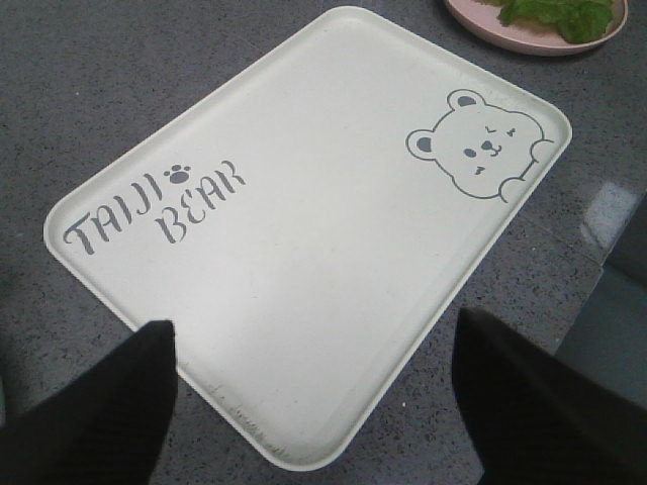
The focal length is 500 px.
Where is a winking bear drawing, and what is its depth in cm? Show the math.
Position in the image: (481, 143)
Endpoints: (444, 115), (525, 176)
Size in the image = √((525 − 444)² + (176 − 115)²) = 101 px
True size ≈ 8.8 cm
Distance from the camera = focal length × true size ÷ size in the image = 500 × 8.8 ÷ 101 = 43.6 cm
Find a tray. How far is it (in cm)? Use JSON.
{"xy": [306, 217], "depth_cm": 38.5}
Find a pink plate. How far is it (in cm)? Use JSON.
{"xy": [479, 17], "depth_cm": 52.3}
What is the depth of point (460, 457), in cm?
30.1
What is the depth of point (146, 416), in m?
0.10
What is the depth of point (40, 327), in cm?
33.4
